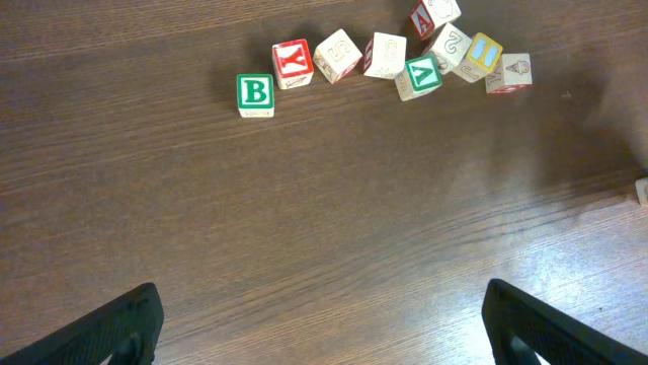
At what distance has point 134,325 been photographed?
0.081 metres

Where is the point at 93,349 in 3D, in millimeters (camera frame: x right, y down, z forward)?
(-48, 35, 68)

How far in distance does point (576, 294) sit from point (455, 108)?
24.1cm

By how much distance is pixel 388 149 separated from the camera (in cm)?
32.4

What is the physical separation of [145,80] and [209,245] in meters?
0.158

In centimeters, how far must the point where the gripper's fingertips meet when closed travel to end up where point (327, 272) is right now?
22.1

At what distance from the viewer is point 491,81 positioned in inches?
13.13

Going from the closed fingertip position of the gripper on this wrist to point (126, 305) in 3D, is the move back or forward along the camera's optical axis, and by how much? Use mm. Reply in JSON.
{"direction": "back", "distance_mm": 17}

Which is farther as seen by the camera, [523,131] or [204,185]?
[523,131]

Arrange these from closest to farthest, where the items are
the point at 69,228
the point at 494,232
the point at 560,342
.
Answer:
the point at 560,342 → the point at 69,228 → the point at 494,232

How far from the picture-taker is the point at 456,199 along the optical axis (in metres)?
0.334

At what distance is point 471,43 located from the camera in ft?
1.014

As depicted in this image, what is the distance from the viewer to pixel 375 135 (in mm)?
323

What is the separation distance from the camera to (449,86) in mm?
337

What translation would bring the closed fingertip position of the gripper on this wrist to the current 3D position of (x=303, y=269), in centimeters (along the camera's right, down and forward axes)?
(-2.0, 4.6, 21.2)

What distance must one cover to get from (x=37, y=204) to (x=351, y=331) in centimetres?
29.7

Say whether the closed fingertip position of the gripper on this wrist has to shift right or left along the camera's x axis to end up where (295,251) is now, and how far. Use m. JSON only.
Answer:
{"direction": "left", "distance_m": 0.027}

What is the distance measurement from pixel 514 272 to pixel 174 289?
13.21 inches

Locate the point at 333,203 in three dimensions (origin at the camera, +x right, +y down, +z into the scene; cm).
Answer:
(0.8, 1.9, 31.4)

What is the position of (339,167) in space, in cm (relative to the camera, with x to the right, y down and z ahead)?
(1.4, -1.5, 31.6)

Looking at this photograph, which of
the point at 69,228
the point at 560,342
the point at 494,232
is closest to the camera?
the point at 560,342

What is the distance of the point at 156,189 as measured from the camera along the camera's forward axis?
0.949ft

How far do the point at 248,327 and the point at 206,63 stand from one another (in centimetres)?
24.4

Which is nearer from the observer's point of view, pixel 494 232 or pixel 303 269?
pixel 303 269

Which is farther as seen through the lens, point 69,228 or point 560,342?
point 69,228

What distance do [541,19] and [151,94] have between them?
1.349 feet

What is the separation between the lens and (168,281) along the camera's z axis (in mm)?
288
